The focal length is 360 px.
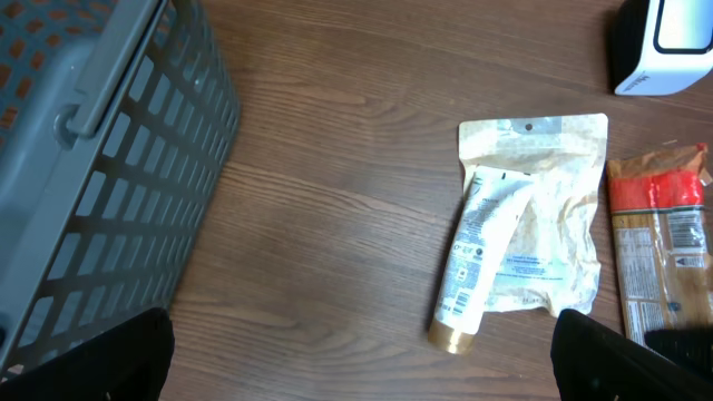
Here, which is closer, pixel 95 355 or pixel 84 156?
pixel 95 355

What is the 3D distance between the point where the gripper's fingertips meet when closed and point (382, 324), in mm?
347

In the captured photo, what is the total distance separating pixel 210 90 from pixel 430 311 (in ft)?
1.091

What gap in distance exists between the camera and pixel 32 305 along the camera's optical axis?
0.563 ft

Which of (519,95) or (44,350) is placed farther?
(519,95)

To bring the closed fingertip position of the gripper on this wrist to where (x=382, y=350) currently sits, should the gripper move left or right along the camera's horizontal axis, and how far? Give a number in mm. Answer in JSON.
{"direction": "right", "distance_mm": 29}

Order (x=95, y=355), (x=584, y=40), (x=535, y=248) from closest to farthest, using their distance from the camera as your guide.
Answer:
(x=95, y=355) < (x=535, y=248) < (x=584, y=40)

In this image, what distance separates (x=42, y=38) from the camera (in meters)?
0.412

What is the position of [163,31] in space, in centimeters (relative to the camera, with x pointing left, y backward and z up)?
(12.3, -22.6, 10.7)

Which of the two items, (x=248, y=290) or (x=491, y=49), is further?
(x=491, y=49)

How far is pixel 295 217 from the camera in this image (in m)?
0.439

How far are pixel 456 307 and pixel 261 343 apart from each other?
0.226 m

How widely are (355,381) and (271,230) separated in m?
0.202

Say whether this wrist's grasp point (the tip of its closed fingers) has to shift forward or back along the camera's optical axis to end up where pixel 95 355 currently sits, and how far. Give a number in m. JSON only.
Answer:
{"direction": "back", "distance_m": 0.027}

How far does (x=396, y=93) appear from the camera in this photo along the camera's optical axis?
18.27 inches

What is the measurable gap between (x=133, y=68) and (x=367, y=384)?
382 mm

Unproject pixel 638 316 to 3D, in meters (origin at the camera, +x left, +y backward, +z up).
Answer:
(-0.336, -0.428, -0.138)

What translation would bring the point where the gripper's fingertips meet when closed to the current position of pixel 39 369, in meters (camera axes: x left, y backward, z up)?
(0.055, 0.033, 0.004)

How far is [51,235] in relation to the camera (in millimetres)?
173

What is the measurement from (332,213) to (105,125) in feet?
0.921

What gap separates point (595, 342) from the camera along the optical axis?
0.075 meters

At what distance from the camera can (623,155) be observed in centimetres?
46.0

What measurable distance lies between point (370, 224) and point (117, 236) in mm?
263

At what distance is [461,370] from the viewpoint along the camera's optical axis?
1.371ft

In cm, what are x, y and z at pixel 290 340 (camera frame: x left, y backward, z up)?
(7.9, -42.0, -16.1)

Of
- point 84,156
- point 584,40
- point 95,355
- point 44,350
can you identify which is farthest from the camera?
point 584,40

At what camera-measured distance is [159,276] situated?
13.89 inches
